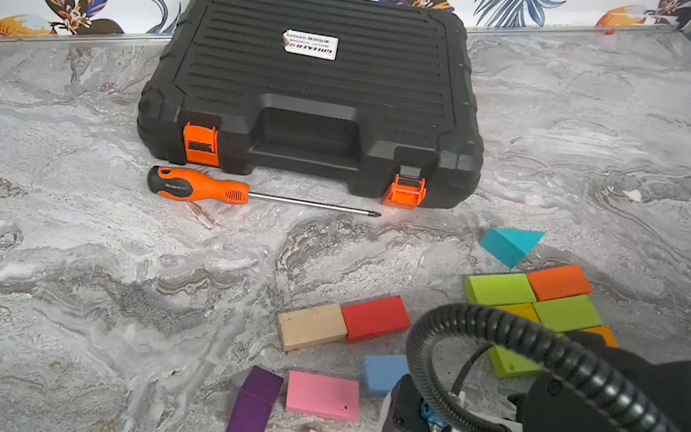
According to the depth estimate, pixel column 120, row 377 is 323 millimetres from the camera.
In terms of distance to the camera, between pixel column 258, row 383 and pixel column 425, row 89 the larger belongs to pixel column 425, row 89.
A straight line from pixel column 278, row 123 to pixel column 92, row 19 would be 388 millimetres long.
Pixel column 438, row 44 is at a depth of 540 millimetres.
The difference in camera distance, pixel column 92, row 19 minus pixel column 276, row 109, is 150 millimetres.
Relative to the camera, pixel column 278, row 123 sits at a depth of 448 millimetres.
